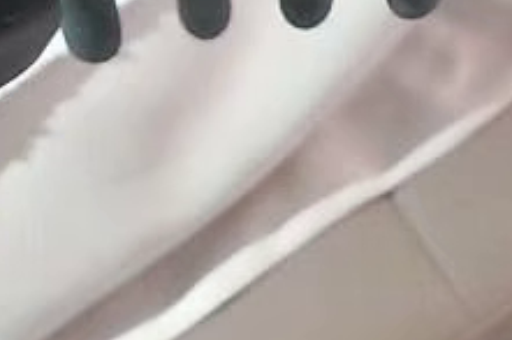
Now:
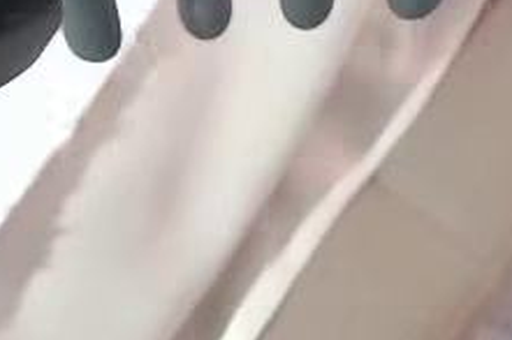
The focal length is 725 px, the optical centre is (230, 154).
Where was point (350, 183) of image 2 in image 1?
[362, 192]
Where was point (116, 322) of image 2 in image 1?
[80, 235]
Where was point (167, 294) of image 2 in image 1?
[137, 228]
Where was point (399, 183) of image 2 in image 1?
[415, 209]
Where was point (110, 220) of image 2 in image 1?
[95, 136]
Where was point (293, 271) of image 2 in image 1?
[279, 257]
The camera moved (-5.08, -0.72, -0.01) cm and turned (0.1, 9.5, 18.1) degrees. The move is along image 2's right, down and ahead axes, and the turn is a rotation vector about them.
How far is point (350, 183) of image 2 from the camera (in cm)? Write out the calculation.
Same point in image 1: (362, 192)
Lens distortion: small
Corrected for the turn = (362, 192) rotated by (-0.1, -9.5, -18.1) degrees = (248, 169)
Parallax in x = 248 - 350 = -102 px
Pixels from centre = 248 - 230 = 18 px
Depth = (focal length * move right - pixels from centre * move ahead) / parallax = (725 * (-5.08) - 18 * (-0.01)) / (-102) = (-3683 - (-0.18)) / (-102) = -3682.82 / (-102) = 36.1 cm
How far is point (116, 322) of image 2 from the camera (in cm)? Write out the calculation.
Same point in image 1: (80, 235)
Lens distortion: small
Corrected for the turn = (80, 235) rotated by (-0.1, -9.5, -18.1) degrees = (-14, 304)
Parallax in x = -14 - 116 = -130 px
Pixels from centre = -14 - 230 = -244 px
Depth = (focal length * move right - pixels from centre * move ahead) / parallax = (725 * (-5.08) - (-244) * (-0.01)) / (-130) = (-3683 - 2.44) / (-130) = -3685.44 / (-130) = 28.3 cm
